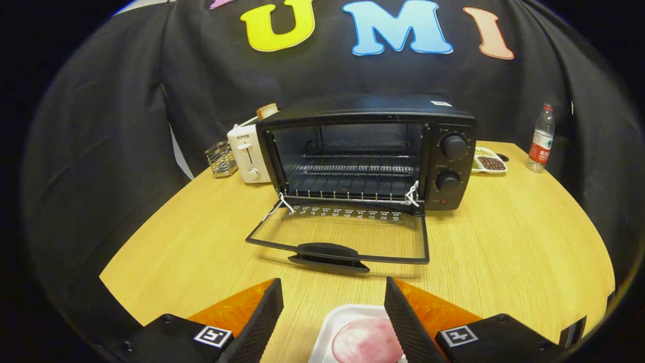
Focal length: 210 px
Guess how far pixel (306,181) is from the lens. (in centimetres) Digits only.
39.2
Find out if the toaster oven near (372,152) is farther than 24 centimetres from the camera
yes
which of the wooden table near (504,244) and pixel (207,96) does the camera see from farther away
pixel (207,96)
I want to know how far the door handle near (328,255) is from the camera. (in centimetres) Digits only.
23.5
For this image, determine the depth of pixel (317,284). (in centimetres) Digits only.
23.9
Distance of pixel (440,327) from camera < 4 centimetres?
no
